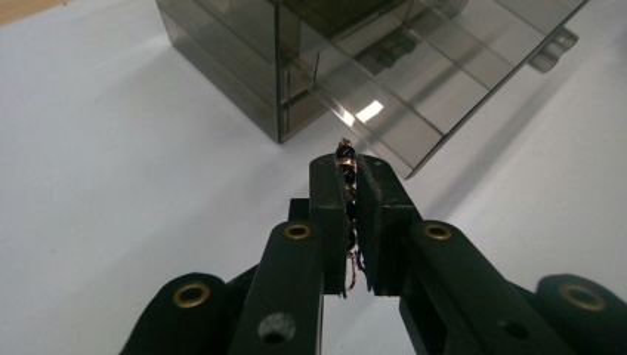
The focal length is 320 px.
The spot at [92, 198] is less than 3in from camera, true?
nope
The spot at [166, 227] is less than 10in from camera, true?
yep
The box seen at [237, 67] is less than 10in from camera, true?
yep
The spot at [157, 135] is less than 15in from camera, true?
yep
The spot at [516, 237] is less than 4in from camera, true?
nope
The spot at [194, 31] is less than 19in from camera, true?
yep
